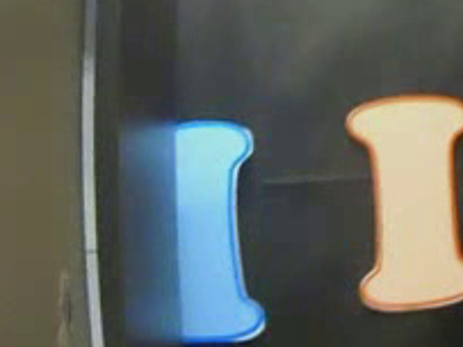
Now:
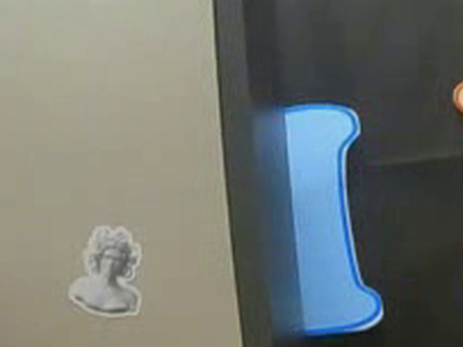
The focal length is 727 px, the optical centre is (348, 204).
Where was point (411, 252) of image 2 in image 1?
[293, 268]
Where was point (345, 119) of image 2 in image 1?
[239, 138]
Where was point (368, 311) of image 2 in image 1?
[249, 323]
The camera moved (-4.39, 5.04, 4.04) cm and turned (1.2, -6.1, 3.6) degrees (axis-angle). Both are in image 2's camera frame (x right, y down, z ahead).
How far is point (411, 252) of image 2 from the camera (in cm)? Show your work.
Same point in image 1: (293, 268)
Lens distortion: too large to triangulate
Depth by eye: about 91.8 cm
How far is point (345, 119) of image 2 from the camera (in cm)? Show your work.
Same point in image 1: (239, 138)
Lens distortion: too large to triangulate
Depth by eye: about 86.9 cm
